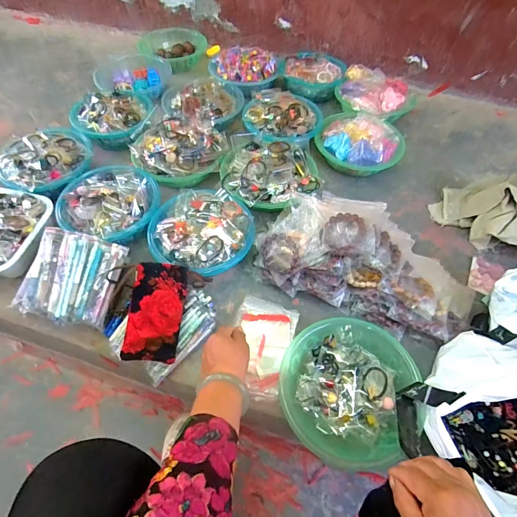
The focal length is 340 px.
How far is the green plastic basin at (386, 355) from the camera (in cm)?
59.9
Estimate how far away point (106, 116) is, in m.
0.931
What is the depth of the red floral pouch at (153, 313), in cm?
62.2
